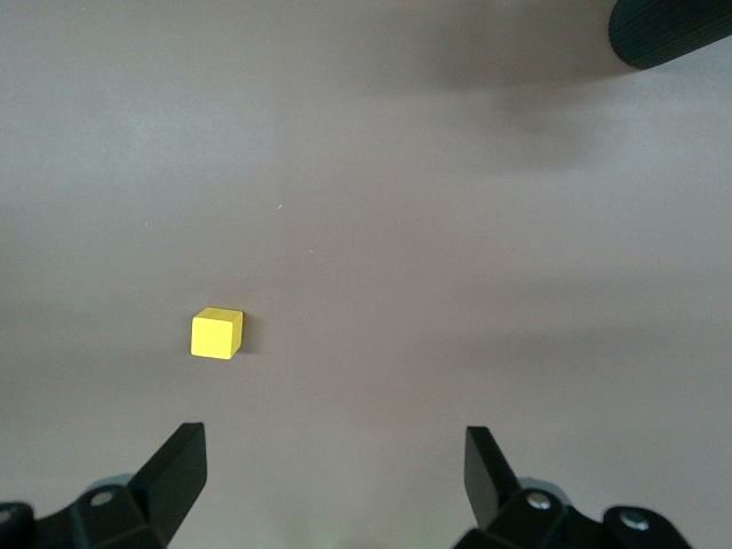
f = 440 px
* **depth reading for the surface at (581, 498):** 25.1 inches
* **camera range to the surface at (713, 128):** 21.4 inches
* **nearest pick (the surface at (71, 435), the surface at (471, 472)):** The surface at (471, 472)
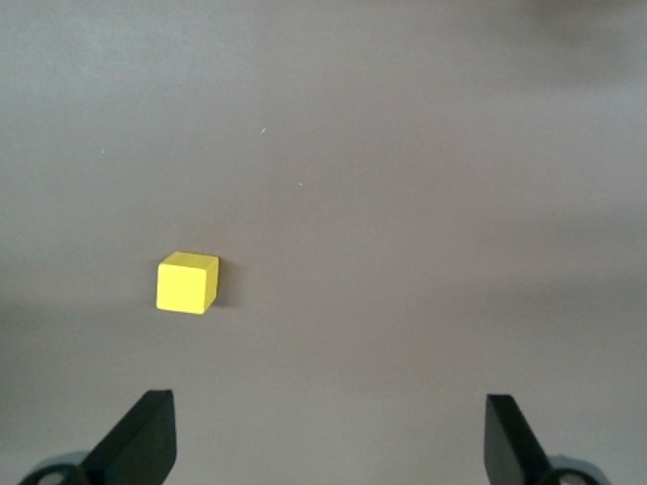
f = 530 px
* **depth reading for the surface at (482, 63):** 20.6 inches
* **camera range to the surface at (192, 205):** 23.0 inches
